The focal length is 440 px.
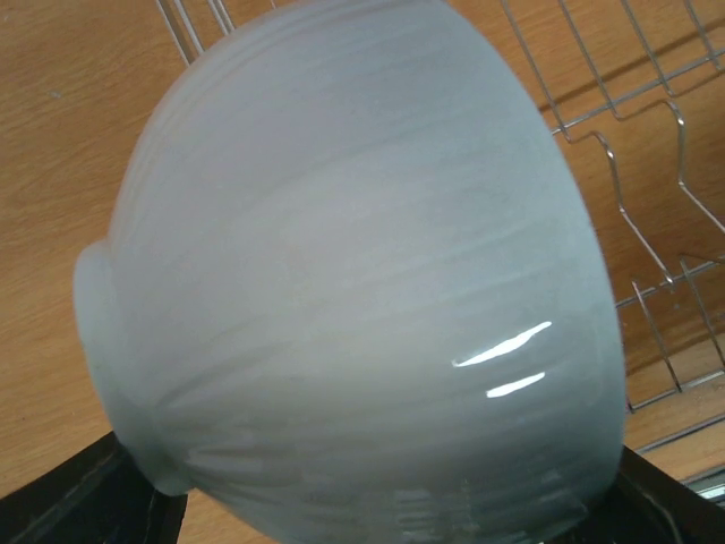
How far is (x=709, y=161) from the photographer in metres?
0.273

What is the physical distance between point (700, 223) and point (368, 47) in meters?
0.302

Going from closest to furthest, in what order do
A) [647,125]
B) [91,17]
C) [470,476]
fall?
[470,476]
[647,125]
[91,17]

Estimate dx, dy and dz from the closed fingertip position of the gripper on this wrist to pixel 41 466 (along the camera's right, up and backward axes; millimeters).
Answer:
(-228, -108, -219)

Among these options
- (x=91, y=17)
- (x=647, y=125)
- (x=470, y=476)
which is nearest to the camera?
(x=470, y=476)

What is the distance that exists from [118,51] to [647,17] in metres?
0.340

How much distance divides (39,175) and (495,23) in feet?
1.052

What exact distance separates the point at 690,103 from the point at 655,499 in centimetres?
30.2

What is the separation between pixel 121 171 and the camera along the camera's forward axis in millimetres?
299

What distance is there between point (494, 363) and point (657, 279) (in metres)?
0.285

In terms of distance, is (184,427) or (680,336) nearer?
(184,427)

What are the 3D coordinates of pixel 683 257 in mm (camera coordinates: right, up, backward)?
(205, 7, -277)

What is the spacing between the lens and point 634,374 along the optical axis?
28.3 centimetres

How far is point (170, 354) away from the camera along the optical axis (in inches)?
2.41

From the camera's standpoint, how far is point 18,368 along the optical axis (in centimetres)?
31.2

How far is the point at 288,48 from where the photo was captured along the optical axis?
0.063m

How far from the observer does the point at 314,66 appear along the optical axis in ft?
0.198

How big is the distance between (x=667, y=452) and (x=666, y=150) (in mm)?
193

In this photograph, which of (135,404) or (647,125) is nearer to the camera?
(135,404)

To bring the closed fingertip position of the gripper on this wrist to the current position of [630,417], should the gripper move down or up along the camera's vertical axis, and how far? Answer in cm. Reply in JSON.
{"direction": "down", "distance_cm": 6.2}

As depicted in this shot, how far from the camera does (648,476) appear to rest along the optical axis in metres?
0.061

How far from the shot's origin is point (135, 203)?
67mm

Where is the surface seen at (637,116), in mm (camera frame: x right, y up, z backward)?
(174, 95, -274)

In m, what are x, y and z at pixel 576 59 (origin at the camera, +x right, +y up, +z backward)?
(0.136, 0.131, -0.274)

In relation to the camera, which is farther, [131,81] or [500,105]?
[131,81]

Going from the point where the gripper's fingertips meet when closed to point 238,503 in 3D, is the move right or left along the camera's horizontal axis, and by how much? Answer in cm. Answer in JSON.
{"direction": "left", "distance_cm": 1.8}

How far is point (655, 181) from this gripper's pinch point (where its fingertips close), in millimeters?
273
